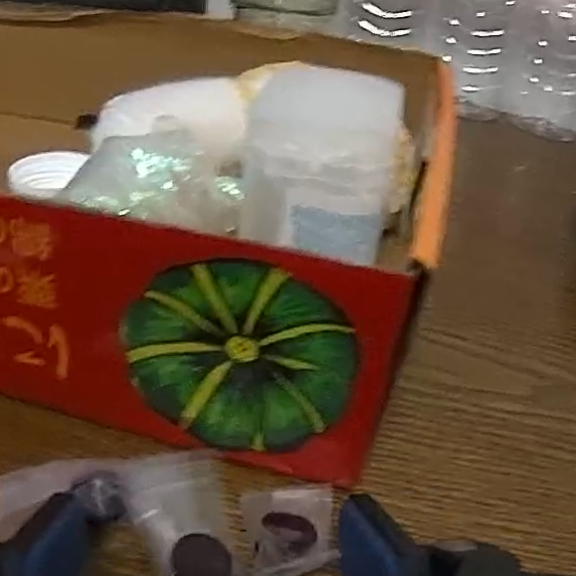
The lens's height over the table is 151 mm.
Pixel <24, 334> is 29 mm above the table.
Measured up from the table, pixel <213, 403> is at 23 mm.
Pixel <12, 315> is 35 mm above the table.
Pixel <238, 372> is 35 mm above the table.
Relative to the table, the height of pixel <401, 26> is 53 mm.
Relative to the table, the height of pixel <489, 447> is 0 mm.
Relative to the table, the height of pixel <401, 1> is 72 mm.
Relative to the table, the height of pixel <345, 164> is 74 mm.
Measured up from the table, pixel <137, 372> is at 27 mm.
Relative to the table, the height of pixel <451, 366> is 0 mm.
